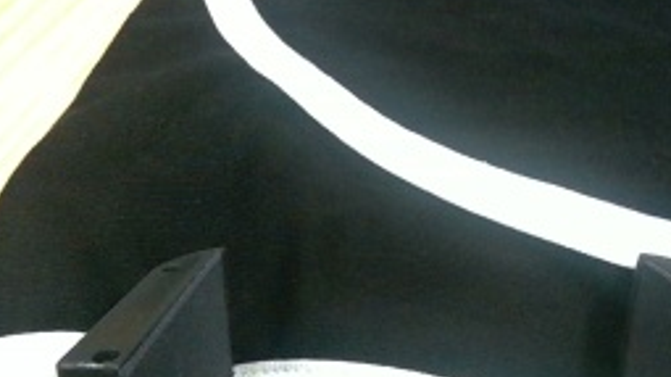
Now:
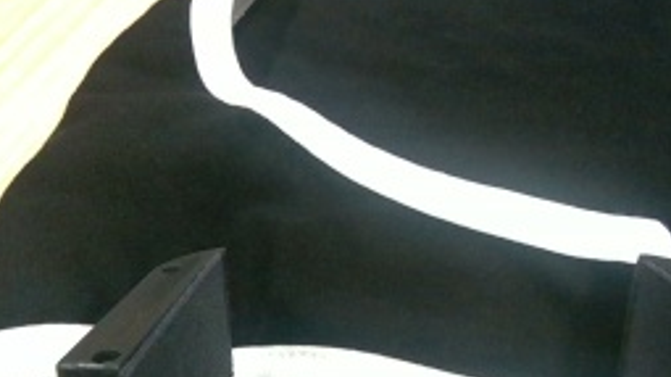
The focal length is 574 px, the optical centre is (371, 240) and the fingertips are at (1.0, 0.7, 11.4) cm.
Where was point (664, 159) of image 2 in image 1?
out of view
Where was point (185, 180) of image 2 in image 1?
[204, 170]
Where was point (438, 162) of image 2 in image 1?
[480, 152]
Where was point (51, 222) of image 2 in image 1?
[60, 214]
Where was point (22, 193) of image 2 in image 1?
[29, 180]
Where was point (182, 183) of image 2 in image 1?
[201, 173]
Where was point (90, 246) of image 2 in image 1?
[103, 242]
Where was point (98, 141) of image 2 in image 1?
[112, 123]
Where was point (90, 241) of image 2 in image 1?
[103, 236]
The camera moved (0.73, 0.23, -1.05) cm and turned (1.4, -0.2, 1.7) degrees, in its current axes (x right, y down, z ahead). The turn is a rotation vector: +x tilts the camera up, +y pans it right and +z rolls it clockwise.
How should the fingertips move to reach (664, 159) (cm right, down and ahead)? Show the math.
In image 1: out of view, so can't triangulate
Depth by eye ≈ 14.0 cm
Right of the camera = (x − centre x) × depth / focal length = (664 − 371) × 14.0 / 574 = 7.1 cm
Down from the camera = (y − centre y) × depth / focal length = (159 − 240) × 14.0 / 574 = -2.0 cm
Offset = (right, down, depth) − fingertips = (7.1, -2.0, 14.0) − (1.0, 0.7, 11.4) = (6.1, -2.7, 2.6) cm
Is that point where the fingertips would close? no
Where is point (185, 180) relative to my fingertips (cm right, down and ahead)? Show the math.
In image 1: (204, 170)
Lens distortion: small
Without the rotation = (204, 170) rotated by (-1.4, 0.2, -1.7) degrees = (205, 189)
Shift in x = 205 − 185 = 20 px
Pixels from centre = 205 − 371 = -166 px
Depth = (focal length × move right − pixels from centre × move ahead) / shift = (574 × 0.73 − (-166) × (-1.05)) / 20 = (419.02 − 174.3) / 20 = 244.72 / 20 = 12.2 cm
Right of the camera = (x − centre x) × depth / focal length = (185 − 371) × 12.2 / 574 = -4.0 cm
Down from the camera = (y − centre y) × depth / focal length = (180 − 240) × 12.2 / 574 = -1.3 cm
Offset = (right, down, depth) − fingertips = (-4.0, -1.3, 12.2) − (1.0, 0.7, 11.4) = (-5.0, -2.0, 0.8) cm
Is that point where the fingertips would close? maybe
